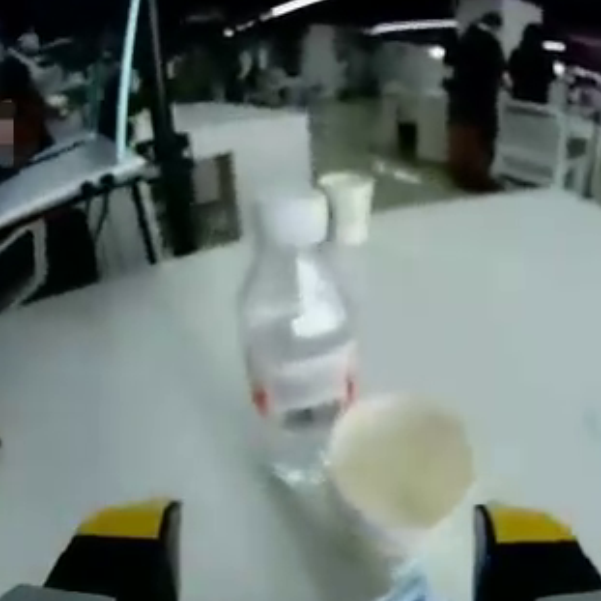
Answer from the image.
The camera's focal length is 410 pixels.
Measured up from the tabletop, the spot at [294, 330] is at 123mm.
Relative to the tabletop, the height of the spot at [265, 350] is 113mm.
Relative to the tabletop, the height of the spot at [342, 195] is 69mm.
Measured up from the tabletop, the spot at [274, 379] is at 99mm.
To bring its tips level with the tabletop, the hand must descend 106mm.
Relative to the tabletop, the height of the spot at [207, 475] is 0mm.
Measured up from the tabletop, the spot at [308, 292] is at 137mm.
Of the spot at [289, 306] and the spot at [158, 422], the spot at [289, 306] is higher.
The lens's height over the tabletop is 225mm.
